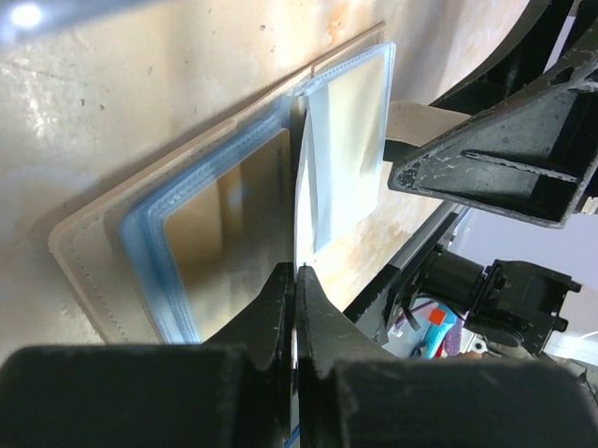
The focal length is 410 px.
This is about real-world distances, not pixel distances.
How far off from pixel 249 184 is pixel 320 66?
0.170ft

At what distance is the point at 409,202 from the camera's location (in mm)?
345

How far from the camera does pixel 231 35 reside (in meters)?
0.109

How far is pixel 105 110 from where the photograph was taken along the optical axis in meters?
0.088

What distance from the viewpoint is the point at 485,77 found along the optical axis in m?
0.205

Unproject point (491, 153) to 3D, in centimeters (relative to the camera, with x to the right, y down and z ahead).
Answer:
(8.7, -3.2, 18.2)

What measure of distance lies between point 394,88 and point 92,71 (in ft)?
0.550

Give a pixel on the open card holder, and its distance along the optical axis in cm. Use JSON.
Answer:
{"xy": [92, 271], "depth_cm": 10.1}

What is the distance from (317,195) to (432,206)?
288 millimetres

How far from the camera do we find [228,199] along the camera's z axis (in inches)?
5.17

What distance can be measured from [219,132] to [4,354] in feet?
0.253

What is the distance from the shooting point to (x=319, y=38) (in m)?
0.142

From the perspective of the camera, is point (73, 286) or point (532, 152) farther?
point (532, 152)

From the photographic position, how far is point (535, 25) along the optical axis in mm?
195

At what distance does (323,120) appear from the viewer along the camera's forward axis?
15.6 centimetres

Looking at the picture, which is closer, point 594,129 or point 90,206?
point 90,206

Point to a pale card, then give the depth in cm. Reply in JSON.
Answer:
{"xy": [299, 188], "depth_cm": 15.0}

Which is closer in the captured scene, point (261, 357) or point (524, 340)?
point (261, 357)

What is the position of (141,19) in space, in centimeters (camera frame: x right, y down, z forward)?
(-3.4, -4.5, 8.6)
